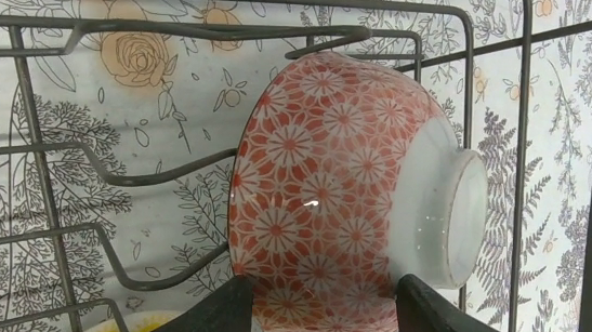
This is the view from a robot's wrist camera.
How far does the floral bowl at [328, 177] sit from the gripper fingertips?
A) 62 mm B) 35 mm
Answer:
B
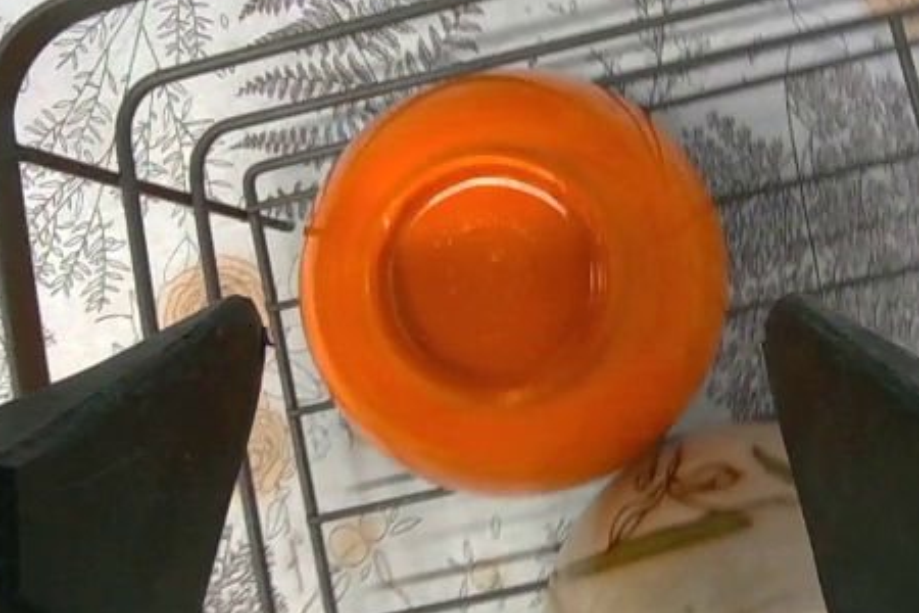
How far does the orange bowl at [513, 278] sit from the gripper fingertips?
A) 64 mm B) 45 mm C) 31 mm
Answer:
B
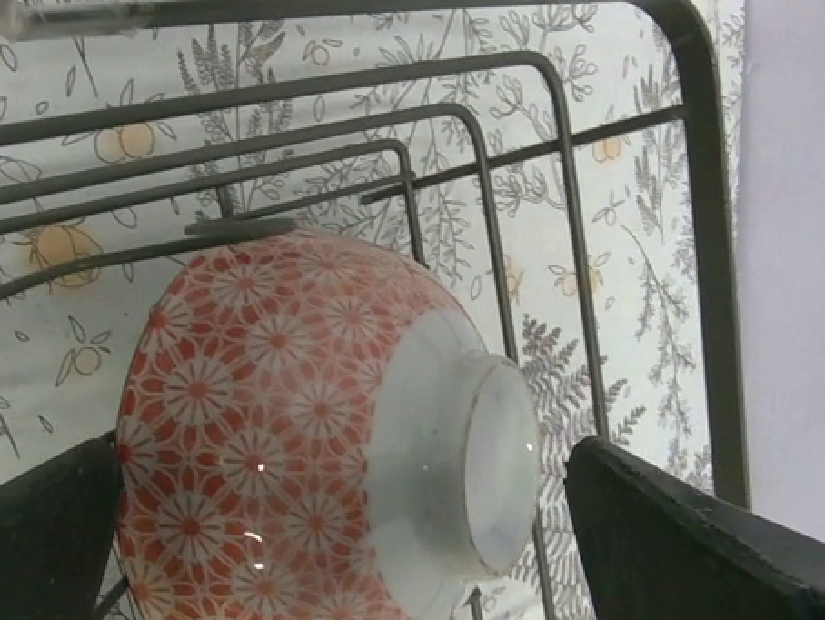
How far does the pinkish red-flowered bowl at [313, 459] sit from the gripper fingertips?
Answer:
7 mm
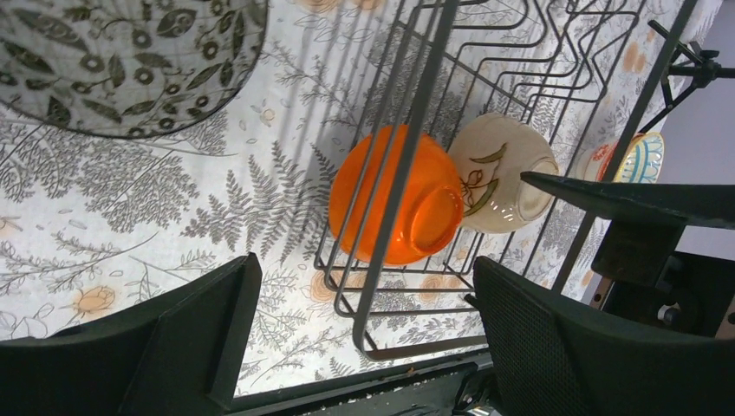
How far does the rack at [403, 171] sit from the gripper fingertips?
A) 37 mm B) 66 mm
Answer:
B
